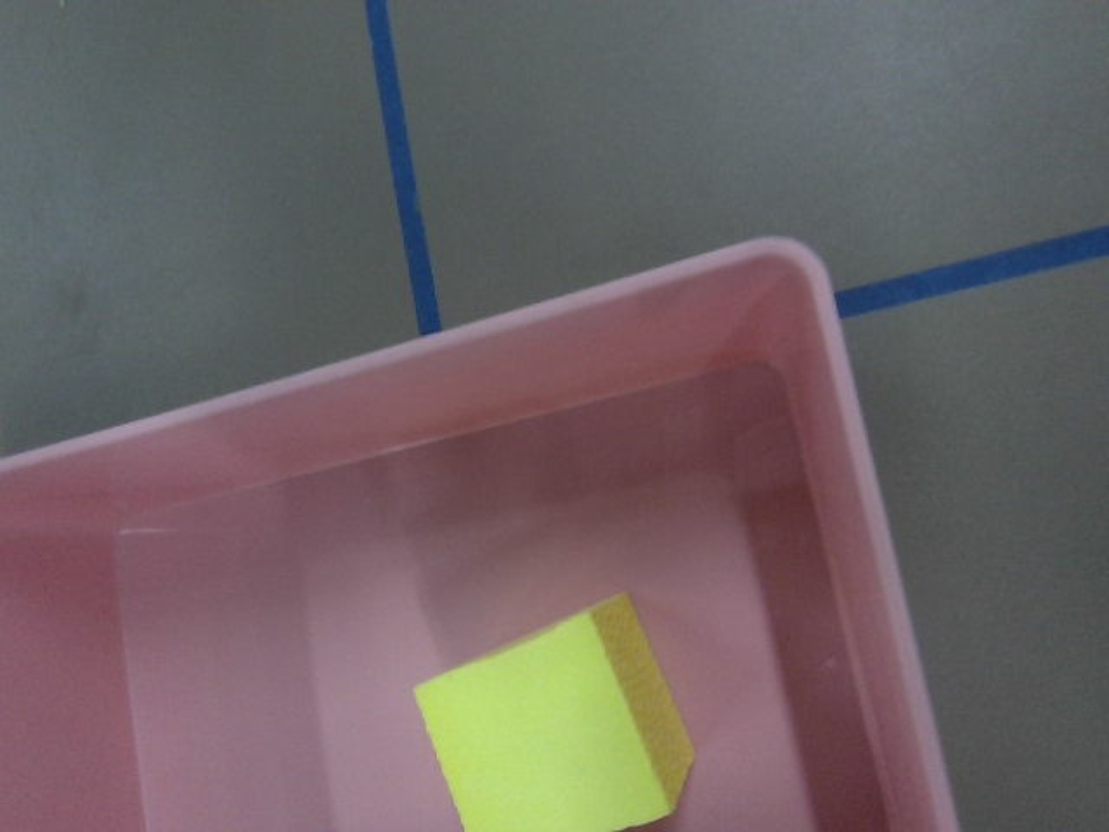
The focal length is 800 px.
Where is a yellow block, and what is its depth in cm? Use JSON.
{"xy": [557, 732], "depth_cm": 25.2}
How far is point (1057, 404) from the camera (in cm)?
28.3
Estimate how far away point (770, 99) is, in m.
0.316
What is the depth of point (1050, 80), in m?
0.289
